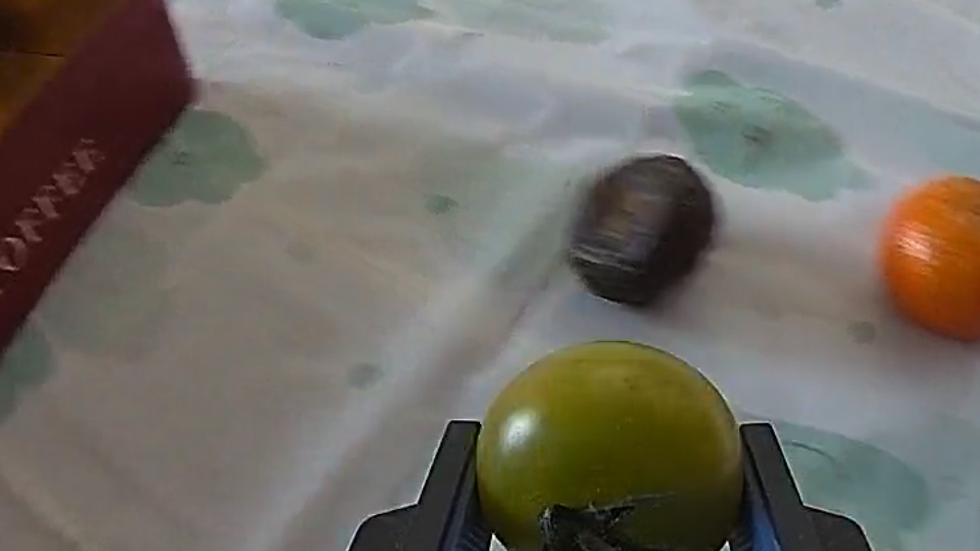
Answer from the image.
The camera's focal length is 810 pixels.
If you index the photo as a matrix with rows counted from the top, does the dark fruit at 646,243 sit in an earlier row than the green tomato at 609,481? yes
If you crop this photo from the bottom edge upward, is the green tomato at 609,481 the last of the two to be cut away, compared with the dark fruit at 646,243? no
Judging sizes from this photo as if everything were the same distance away, would you overestimate or underestimate the size of the green tomato at 609,481 relative to the dark fruit at 646,243? overestimate
